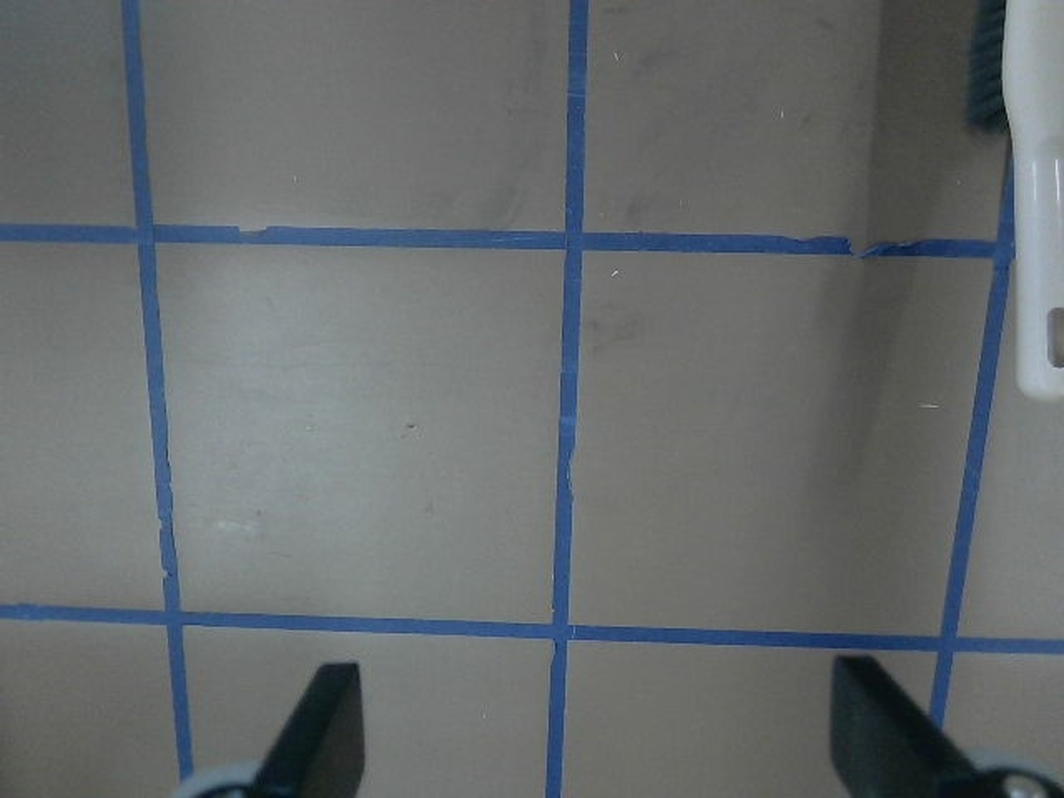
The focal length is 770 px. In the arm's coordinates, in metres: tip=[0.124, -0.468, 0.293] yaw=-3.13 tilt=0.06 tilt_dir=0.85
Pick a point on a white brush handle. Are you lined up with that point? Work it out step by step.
White brush handle: pixel (1033, 75)
Going straight down, the gripper lands at: (579, 426)
Error right in the picture ≈ 0.212 m
Error up in the picture ≈ 0.176 m
Picture right, in the arm's axes = (cos(yaw), sin(yaw)) = (cos(-3.13), sin(-3.13)) = (-1.000, -0.012)
Picture up, in the arm's axes = (-sin(yaw), cos(yaw)) = (0.012, -1.000)
Move = error right × picture right + error up × picture up = 0.212 × (-1.000, -0.012) + 0.176 × (0.012, -1.000) = (-0.210, -0.179) m
Target = tip + move = (0.124, -0.468) + (-0.210, -0.179) = (-0.086, -0.647) m
Length of the move = √((-0.210)² + (-0.179)²) = 0.276 m
Lined up (within 0.02 m)? 0.276 ≥ 0.02, so no
